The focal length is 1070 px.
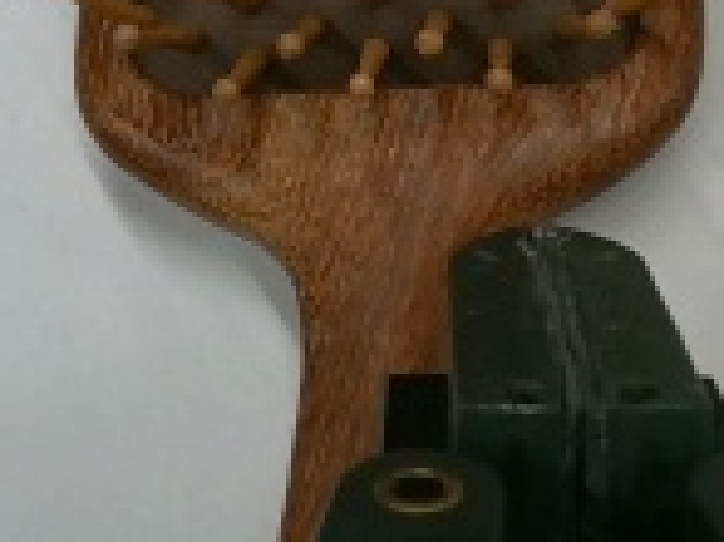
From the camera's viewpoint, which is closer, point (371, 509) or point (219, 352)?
point (371, 509)

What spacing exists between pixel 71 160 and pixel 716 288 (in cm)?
9.0

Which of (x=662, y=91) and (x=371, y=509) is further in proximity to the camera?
(x=662, y=91)

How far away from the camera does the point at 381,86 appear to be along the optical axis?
0.448ft

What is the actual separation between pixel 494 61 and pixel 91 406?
67 millimetres

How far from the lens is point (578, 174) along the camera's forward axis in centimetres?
12.3

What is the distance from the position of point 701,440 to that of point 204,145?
0.082 meters

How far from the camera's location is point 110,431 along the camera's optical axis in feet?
0.455

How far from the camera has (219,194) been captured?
13.6cm

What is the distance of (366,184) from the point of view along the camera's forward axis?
13.2 cm

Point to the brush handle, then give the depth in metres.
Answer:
(357,376), 0.104 metres

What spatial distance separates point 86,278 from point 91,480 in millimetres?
27

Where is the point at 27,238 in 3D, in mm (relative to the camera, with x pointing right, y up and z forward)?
(-45, 4, 151)

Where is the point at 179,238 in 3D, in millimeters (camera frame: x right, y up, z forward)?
(-24, 4, 147)

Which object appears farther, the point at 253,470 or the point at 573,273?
the point at 253,470

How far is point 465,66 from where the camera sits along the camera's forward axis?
0.127 meters

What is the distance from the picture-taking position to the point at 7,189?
0.154 metres

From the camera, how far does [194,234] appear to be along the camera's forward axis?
14.8 centimetres
